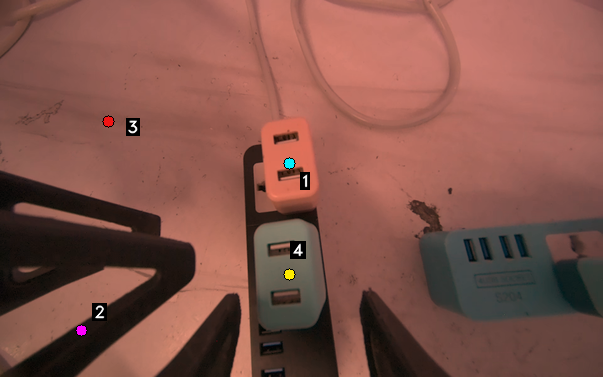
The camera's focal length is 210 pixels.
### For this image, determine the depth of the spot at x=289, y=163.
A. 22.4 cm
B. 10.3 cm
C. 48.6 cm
B

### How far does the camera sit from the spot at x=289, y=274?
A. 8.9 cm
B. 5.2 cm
A

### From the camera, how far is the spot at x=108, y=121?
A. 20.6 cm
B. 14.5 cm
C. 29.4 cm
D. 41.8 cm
A

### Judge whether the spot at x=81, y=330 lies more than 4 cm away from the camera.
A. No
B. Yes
B

